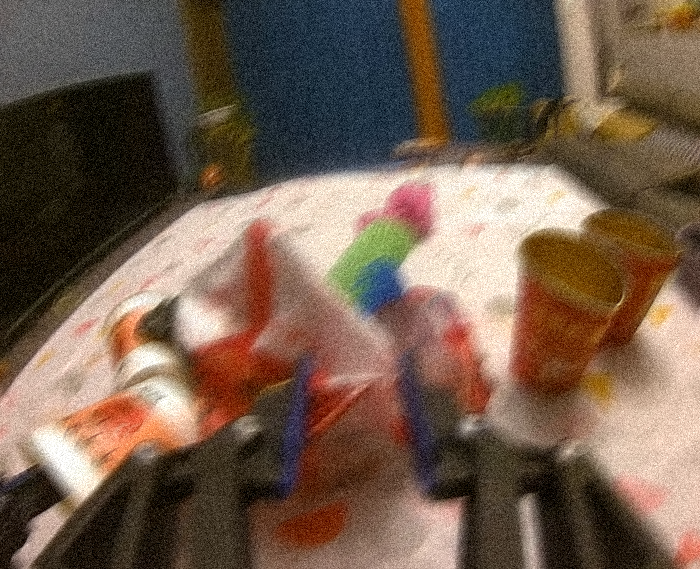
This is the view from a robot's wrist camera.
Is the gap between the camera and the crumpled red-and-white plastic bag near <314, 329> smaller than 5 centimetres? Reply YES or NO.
NO
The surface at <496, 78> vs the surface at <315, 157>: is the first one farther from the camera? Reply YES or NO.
NO
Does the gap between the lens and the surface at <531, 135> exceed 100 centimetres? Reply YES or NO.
YES
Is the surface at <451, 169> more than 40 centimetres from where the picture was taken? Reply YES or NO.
YES
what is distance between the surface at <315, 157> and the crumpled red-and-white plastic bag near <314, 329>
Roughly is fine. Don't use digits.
three hundred thirty-five centimetres
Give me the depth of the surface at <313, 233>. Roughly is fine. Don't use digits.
forty-four centimetres
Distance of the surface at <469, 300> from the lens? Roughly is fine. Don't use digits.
twenty-seven centimetres
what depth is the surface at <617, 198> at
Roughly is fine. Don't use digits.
one hundred twenty-four centimetres
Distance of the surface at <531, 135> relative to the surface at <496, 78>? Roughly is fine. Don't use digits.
sixty-eight centimetres
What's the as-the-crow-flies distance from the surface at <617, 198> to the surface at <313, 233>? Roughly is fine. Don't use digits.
one hundred sixty-one centimetres
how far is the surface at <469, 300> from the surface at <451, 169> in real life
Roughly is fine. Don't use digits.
thirty-nine centimetres
